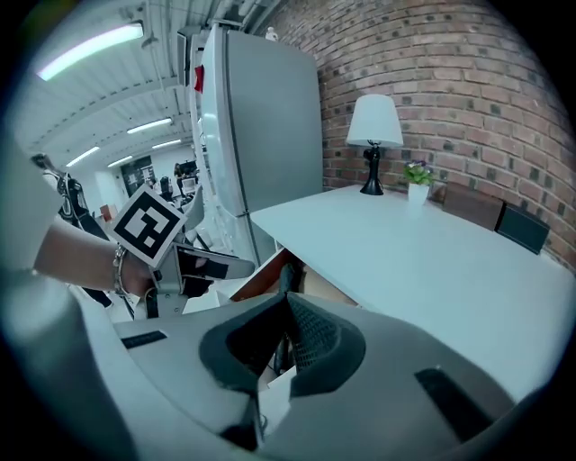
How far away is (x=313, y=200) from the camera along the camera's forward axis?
44.9 cm

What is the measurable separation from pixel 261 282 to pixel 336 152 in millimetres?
758

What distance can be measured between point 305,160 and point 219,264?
2.124 ft

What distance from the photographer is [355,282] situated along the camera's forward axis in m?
0.149

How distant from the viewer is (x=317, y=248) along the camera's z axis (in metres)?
0.219

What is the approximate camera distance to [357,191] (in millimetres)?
526

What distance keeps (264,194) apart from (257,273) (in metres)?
0.336

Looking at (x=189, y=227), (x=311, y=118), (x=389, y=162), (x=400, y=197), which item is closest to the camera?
(x=400, y=197)

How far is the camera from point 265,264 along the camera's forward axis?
0.427 meters

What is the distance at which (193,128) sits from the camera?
668 mm

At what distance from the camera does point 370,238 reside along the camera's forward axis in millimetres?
229

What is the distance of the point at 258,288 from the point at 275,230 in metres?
0.271

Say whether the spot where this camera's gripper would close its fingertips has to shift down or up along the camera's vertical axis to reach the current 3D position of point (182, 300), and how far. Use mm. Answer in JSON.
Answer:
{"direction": "down", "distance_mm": 38}

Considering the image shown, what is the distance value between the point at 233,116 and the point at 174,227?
491 millimetres

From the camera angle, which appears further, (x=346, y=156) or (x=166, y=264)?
(x=346, y=156)

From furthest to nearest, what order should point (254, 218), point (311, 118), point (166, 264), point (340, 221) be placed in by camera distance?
point (311, 118)
point (254, 218)
point (340, 221)
point (166, 264)

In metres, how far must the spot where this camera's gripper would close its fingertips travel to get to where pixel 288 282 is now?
0.313

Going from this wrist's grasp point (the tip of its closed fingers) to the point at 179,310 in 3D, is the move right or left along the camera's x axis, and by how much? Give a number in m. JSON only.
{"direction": "left", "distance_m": 0.131}

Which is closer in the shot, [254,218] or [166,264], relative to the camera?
[166,264]

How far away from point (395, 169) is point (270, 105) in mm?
596

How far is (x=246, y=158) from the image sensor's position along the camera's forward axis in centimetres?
48.0

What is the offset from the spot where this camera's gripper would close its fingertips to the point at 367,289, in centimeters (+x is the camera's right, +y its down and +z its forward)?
(9.8, 1.8, 3.0)

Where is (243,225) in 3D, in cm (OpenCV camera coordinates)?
(-19.1, -1.0, 56.1)

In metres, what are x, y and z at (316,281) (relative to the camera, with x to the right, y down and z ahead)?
(0.090, 0.172, 0.416)

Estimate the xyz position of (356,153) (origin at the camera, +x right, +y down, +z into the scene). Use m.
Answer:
(0.349, -0.380, 0.602)

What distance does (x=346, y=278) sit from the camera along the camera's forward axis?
15.5 cm

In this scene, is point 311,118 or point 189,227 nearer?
point 311,118
